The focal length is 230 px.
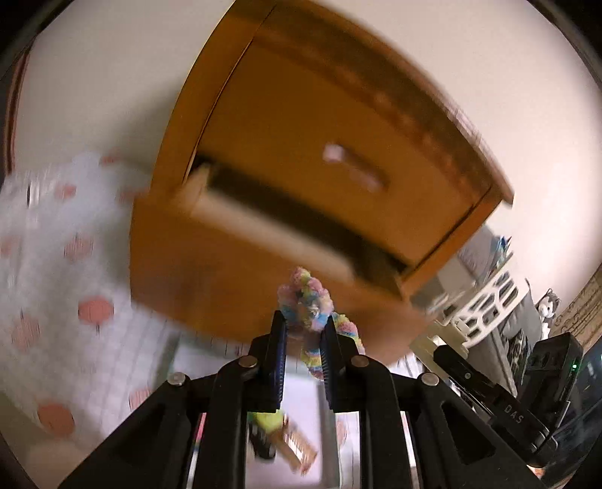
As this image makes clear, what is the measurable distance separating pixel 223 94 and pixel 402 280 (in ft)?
1.395

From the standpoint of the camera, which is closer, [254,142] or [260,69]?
[260,69]

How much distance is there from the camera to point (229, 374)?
0.076m

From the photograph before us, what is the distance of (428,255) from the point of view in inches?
14.99

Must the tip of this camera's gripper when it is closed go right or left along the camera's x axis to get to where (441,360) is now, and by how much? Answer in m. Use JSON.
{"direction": "right", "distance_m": 0.131}

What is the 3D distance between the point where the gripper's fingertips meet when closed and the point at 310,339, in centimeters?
1.5

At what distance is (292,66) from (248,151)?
127mm

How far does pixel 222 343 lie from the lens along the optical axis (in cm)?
38.4

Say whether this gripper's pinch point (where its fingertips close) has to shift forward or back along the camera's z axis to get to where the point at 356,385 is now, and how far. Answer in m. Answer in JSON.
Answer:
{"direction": "back", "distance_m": 0.052}

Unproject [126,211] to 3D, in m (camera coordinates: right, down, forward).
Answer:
(-0.434, -0.120, 0.455)

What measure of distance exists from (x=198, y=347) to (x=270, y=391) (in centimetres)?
34.2

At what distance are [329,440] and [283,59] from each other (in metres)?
0.598

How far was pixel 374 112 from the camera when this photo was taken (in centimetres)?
23.6

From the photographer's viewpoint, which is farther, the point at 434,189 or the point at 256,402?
the point at 434,189

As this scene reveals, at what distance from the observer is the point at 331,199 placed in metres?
0.320

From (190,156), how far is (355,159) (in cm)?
22.3

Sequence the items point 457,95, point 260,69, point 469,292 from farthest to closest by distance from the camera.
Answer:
1. point 469,292
2. point 457,95
3. point 260,69

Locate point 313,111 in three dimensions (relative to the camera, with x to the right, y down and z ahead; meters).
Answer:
(0.017, -0.179, 0.241)

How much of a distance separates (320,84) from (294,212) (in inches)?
11.03

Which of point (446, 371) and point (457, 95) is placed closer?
point (446, 371)

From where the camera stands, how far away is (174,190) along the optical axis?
0.297 m

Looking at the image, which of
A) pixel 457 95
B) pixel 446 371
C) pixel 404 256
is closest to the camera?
pixel 446 371

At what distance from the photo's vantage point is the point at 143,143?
1.809 ft

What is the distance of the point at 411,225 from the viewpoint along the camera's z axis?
34.3 cm

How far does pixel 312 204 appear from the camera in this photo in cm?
32.4

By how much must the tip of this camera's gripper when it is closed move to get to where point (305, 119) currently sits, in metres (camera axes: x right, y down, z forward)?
(0.007, -0.206, 0.117)

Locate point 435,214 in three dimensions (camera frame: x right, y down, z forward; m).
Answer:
(0.219, -0.072, 0.326)
